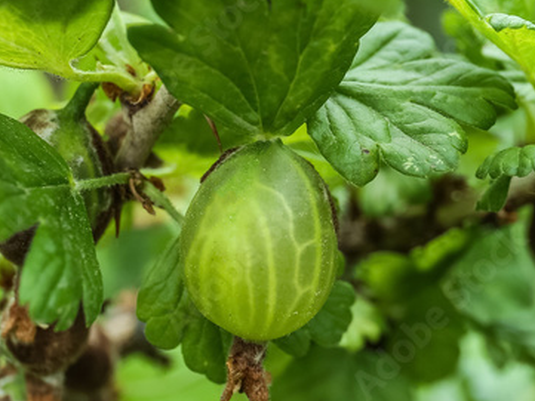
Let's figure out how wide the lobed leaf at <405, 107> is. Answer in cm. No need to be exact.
2
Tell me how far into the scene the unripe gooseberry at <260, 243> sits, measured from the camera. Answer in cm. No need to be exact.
13
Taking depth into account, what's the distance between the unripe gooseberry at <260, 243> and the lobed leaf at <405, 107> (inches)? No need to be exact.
1
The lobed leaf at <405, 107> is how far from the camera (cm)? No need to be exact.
14
